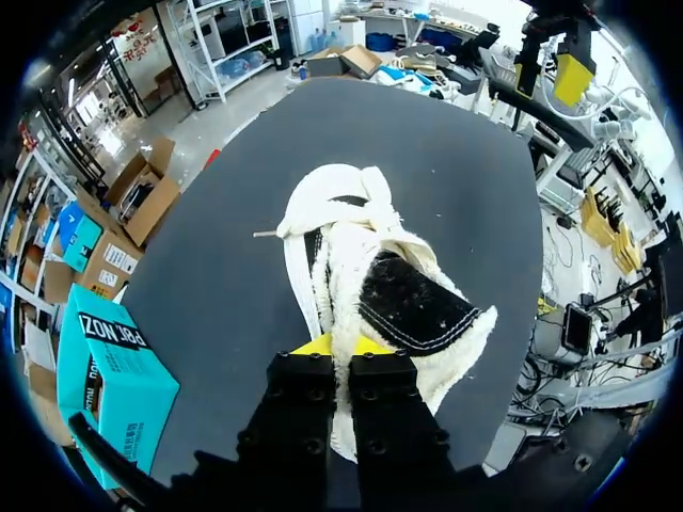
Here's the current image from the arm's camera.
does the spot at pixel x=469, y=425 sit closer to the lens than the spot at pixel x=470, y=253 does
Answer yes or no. yes
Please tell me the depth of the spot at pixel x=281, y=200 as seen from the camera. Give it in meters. 0.351
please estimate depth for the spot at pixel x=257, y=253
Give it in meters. 0.312
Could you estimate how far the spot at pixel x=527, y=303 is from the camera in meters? 0.251
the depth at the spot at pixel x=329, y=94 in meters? 0.509
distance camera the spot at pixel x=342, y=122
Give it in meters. 0.437
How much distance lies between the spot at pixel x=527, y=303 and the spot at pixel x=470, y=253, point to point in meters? 0.129
